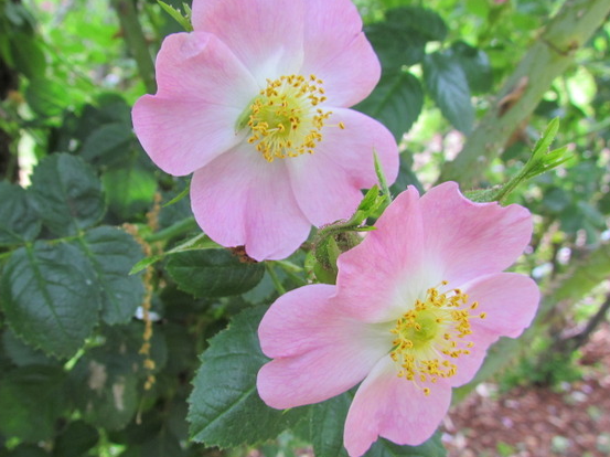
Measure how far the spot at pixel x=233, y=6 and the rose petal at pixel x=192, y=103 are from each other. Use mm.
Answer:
17 millimeters.
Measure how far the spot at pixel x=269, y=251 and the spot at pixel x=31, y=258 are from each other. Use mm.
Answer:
60 millimeters.
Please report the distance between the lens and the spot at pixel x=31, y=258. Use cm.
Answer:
17.1 centimeters.
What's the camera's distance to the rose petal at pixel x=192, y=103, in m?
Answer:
0.135 meters.
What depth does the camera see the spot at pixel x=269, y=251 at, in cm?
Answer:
13.9 centimeters.
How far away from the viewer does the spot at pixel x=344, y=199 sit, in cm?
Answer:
14.3 centimeters.
